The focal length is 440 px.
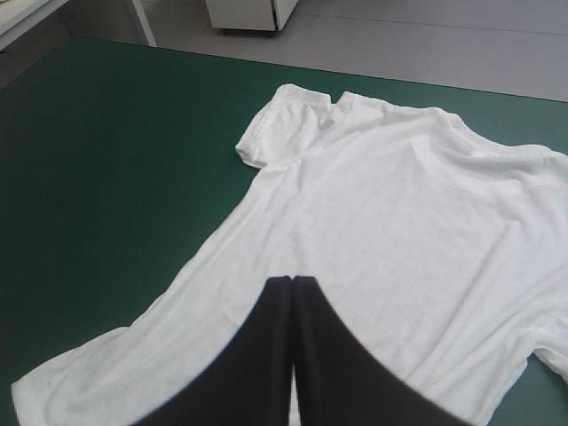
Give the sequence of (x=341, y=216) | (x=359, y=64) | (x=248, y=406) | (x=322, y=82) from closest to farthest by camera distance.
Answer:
(x=248, y=406) → (x=341, y=216) → (x=322, y=82) → (x=359, y=64)

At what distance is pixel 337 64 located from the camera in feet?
7.05

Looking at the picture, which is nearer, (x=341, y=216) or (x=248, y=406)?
(x=248, y=406)

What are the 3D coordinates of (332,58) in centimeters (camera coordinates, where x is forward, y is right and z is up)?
(218.9, 24.4, 66.9)

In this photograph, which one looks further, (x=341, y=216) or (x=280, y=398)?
(x=341, y=216)

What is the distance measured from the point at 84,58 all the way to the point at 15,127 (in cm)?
21.7

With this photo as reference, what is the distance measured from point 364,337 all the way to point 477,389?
0.351ft

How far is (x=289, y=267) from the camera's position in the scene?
0.50m

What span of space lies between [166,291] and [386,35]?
2094 mm

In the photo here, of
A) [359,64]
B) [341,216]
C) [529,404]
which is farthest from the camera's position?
[359,64]

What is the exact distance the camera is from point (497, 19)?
2.22 metres

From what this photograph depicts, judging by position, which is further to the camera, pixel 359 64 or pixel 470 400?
pixel 359 64

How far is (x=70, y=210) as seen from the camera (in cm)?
60.5

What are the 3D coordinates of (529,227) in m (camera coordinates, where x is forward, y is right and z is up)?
(0.502, 0.279, -0.040)

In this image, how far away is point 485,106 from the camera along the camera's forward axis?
65.2 centimetres

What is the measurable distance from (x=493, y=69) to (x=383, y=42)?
0.54 metres

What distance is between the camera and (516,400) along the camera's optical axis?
1.274 feet

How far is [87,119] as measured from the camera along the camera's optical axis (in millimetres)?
749

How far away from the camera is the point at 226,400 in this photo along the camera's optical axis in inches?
2.57

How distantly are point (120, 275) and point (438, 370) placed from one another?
1.187 feet

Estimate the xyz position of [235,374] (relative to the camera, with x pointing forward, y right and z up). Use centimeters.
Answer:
(7.4, -0.8, -3.0)

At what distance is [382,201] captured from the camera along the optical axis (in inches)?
21.82

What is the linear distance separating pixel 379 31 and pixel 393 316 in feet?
6.94
